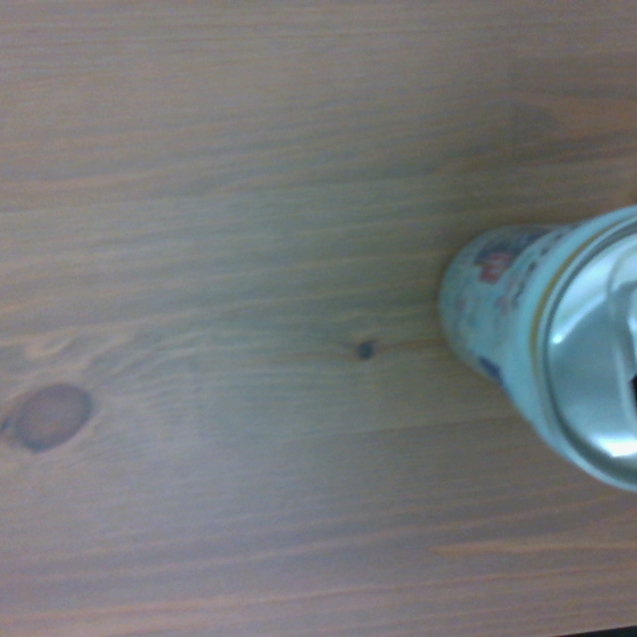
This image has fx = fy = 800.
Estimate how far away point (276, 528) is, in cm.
29.3
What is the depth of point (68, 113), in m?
0.279
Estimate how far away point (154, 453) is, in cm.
28.8
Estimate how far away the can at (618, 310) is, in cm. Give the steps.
Actual span ≈ 5.2 cm
Edges: (618, 210), (618, 486)
Span in pixels = 486 - 210 = 276 px
Distance = focal length * actual span / span in pixels = 800 * 5.2 / 276 = 15.1 cm
